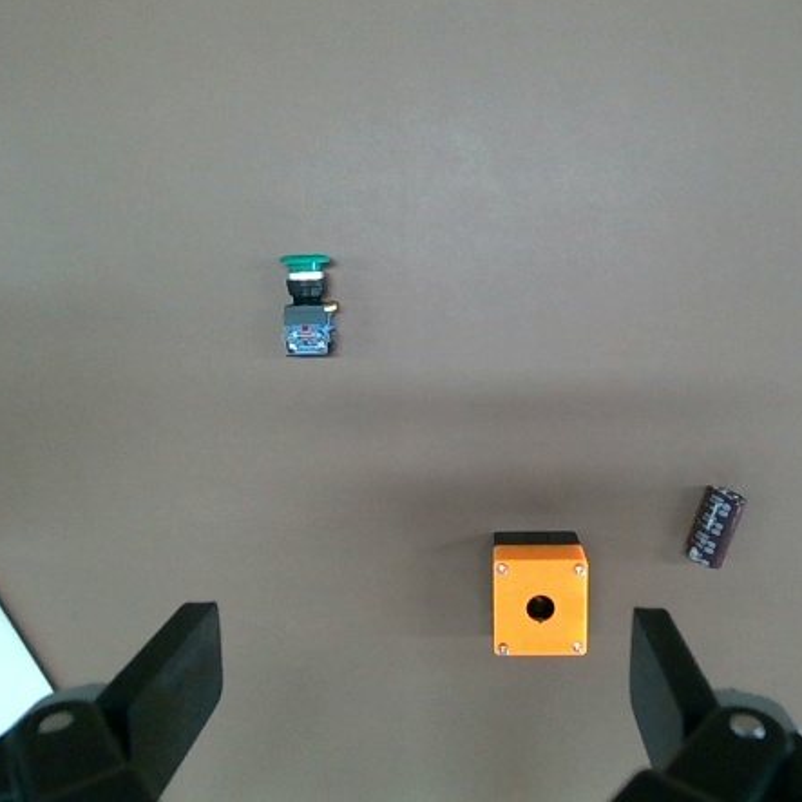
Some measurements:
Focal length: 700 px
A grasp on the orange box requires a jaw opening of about 0.071 m.
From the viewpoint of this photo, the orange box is 0.538 m away.
